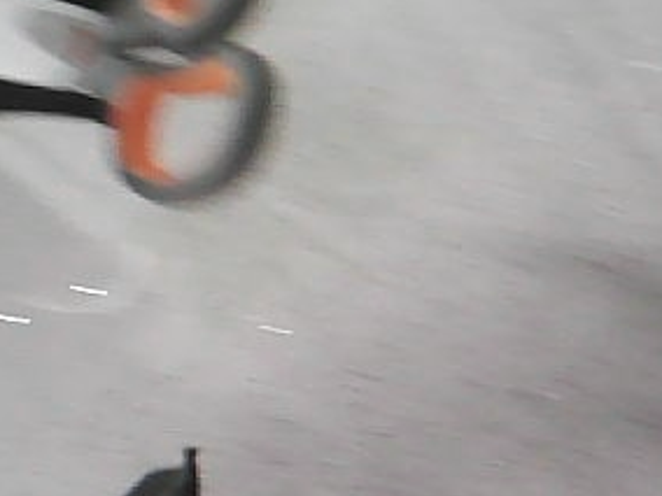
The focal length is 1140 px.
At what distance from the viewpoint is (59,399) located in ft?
2.246

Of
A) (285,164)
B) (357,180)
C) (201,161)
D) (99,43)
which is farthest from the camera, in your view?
(285,164)

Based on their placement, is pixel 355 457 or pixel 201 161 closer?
pixel 201 161

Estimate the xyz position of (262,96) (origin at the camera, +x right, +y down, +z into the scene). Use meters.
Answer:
(-0.015, -0.034, 0.261)

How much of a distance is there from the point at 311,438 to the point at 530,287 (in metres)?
0.115

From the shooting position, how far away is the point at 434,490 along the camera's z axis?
1.374ft

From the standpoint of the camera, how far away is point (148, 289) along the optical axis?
70.0cm

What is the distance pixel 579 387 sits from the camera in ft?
1.314

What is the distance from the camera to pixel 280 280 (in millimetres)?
599

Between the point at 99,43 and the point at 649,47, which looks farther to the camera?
the point at 649,47

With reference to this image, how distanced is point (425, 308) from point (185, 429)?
14.6 centimetres

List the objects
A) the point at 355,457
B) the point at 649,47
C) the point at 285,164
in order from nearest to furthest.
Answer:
the point at 355,457 < the point at 649,47 < the point at 285,164

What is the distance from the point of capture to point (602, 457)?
1.222 ft

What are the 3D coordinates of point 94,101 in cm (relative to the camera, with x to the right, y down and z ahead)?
(-6.3, -3.9, 31.5)

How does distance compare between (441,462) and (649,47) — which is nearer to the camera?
(441,462)

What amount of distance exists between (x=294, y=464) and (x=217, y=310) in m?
0.154

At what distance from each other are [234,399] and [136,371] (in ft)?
0.348

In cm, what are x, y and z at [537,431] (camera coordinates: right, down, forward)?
(7.3, 6.6, 40.1)

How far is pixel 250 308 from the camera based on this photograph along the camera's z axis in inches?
23.69

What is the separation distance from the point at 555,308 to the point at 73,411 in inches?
13.01

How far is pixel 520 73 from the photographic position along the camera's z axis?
22.56 inches

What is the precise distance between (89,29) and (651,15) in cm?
30.9

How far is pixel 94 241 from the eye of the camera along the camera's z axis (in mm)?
806
